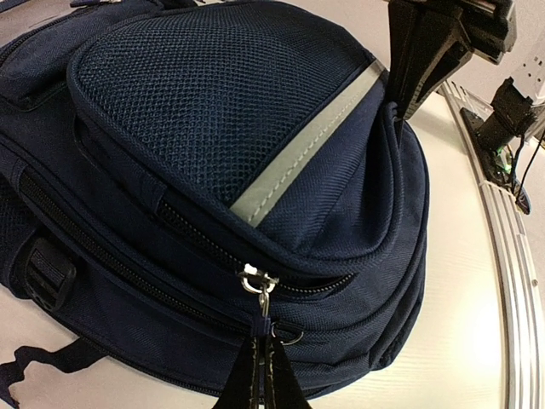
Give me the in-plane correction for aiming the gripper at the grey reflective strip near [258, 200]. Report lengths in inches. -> left: 0.1 in / up: 1.9 in
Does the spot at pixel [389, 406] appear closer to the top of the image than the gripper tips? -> no
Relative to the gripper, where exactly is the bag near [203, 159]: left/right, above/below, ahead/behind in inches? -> left: 0.8 in / up: 2.4 in / forward: 0.9 in
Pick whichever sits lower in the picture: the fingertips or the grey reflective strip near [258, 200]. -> the fingertips
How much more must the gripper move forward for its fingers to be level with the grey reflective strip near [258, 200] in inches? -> 0.7 in
